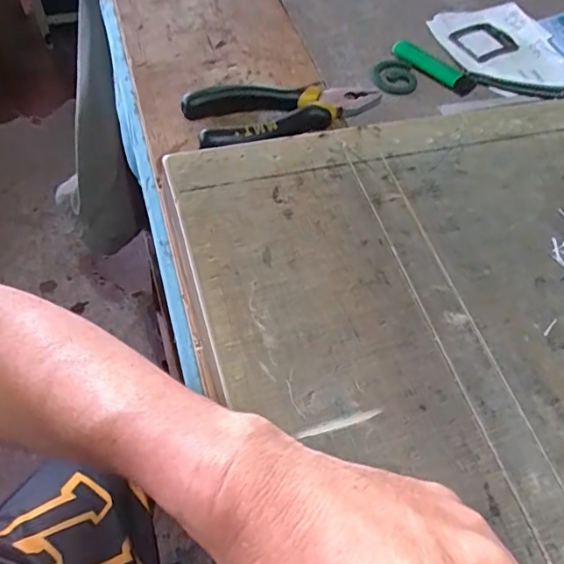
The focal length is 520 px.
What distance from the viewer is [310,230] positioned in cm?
33.0

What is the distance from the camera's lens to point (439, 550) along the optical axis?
0.17m

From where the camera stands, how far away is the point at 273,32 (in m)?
0.47

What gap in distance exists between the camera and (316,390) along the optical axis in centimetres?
27.2

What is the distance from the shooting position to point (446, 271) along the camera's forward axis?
0.32 metres

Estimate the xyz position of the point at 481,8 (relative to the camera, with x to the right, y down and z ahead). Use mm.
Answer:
(204, -281, 535)

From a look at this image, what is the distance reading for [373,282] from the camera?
1.022 ft

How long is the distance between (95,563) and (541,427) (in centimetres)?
42.5

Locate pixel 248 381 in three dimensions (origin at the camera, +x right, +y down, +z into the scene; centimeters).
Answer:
(-1.8, 5.2, 27.1)

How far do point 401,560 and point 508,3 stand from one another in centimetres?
55.5

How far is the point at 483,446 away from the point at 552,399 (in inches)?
2.00

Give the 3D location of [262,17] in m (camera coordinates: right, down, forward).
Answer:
(-0.018, -0.244, 0.481)

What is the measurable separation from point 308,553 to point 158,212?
0.27 metres

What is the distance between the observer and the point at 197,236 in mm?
319

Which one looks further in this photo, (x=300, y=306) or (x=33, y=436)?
(x=300, y=306)

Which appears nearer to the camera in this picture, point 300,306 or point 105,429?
point 105,429

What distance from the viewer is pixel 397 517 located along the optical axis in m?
0.18

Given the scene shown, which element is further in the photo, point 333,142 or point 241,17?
point 241,17

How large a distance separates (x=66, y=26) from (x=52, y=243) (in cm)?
78.7

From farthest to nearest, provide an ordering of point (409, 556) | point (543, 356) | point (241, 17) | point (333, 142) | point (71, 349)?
point (241, 17) → point (333, 142) → point (543, 356) → point (71, 349) → point (409, 556)

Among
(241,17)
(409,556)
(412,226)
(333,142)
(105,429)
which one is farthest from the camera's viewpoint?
(241,17)

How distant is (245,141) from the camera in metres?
0.37

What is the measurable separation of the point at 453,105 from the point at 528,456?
301 mm
